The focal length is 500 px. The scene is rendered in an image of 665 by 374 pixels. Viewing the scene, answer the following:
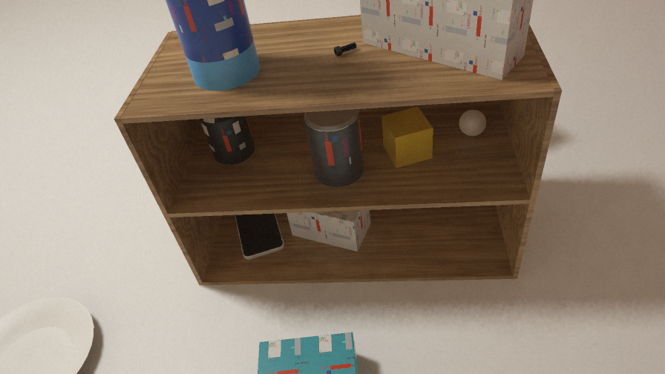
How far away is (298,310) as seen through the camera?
782 mm

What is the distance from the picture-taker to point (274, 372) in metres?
0.65

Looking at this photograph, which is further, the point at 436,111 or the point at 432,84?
the point at 436,111

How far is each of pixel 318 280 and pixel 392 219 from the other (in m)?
0.18

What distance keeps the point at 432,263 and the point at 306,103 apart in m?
0.37

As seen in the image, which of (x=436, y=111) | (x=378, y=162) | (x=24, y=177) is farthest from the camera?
(x=24, y=177)

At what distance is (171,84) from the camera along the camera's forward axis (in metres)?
0.65

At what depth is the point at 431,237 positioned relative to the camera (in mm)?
847

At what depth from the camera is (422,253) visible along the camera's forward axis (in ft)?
2.71

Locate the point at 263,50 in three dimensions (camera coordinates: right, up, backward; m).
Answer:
(-0.096, 0.188, -0.685)

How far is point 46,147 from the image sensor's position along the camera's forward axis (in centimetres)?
119.1

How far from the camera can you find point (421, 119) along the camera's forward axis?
2.355 feet

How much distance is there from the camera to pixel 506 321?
0.73 m

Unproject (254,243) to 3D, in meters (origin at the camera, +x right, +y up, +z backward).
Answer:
(-0.138, -0.099, -0.874)

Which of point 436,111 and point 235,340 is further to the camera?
point 436,111

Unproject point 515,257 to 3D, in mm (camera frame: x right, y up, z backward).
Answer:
(277, -106, -752)

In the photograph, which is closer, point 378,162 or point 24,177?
point 378,162

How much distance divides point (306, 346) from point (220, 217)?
1.162 feet

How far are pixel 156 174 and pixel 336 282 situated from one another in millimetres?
329

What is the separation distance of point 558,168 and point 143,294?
78.6 centimetres

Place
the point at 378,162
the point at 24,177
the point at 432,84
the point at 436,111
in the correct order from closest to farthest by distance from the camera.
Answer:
the point at 432,84
the point at 378,162
the point at 436,111
the point at 24,177

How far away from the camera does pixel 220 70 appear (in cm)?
60.2

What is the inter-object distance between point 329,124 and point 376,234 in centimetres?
28.8
